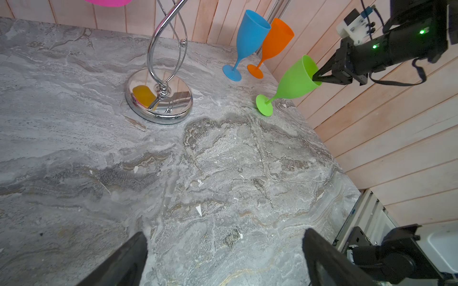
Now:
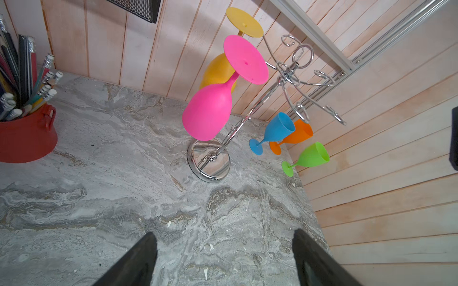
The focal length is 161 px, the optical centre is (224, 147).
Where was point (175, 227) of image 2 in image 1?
[146, 171]
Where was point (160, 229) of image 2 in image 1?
[124, 176]
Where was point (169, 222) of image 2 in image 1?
[136, 167]
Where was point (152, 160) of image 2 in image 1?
[91, 102]
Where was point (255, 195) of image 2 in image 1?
[242, 122]
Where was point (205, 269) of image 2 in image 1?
[197, 206]
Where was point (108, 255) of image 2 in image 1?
[51, 221]
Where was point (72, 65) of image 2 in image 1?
out of view
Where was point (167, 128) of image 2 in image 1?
[104, 63]
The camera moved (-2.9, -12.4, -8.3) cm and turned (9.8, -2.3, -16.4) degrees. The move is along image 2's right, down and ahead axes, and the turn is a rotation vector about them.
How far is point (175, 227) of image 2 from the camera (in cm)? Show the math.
In image 1: (146, 171)
Lens distortion: small, but non-square pixels can throw off triangulation
Depth by eye ~ 37.0 cm
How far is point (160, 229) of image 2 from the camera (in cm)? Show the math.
In image 1: (124, 176)
Lens distortion: small, but non-square pixels can throw off triangulation
Depth by eye ~ 35.3 cm
